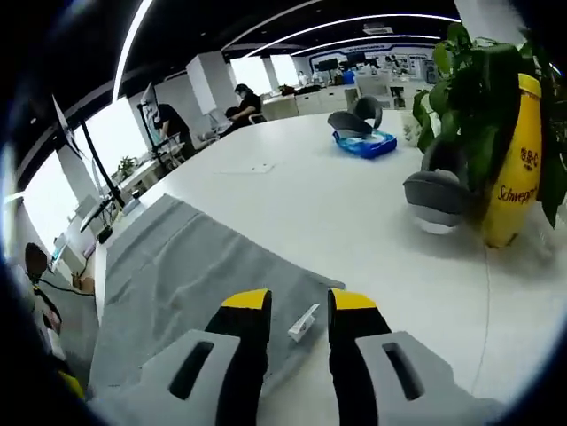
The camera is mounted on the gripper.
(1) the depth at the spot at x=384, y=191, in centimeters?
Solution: Its depth is about 28.5 centimeters.
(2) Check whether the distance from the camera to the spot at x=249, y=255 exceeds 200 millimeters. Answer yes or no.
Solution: yes
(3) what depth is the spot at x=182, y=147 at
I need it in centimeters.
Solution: Looks like 217.6 centimeters.
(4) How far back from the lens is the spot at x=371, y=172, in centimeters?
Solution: 33.7 centimeters from the camera.
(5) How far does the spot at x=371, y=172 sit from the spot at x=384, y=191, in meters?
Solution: I'd say 0.066 meters.
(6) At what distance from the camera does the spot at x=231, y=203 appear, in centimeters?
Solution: Depth: 38.2 centimeters.
